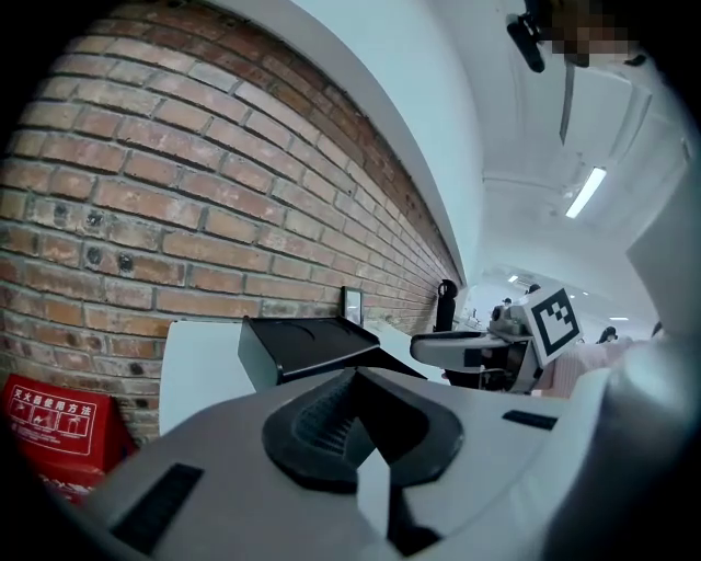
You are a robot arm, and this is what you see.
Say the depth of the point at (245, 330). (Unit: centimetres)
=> 22.8
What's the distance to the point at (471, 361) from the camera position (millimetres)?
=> 138
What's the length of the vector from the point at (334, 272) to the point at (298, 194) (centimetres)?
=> 25.9
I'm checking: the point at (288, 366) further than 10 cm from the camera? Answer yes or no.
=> Yes
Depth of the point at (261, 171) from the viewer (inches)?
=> 11.6
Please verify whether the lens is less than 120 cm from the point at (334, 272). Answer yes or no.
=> Yes
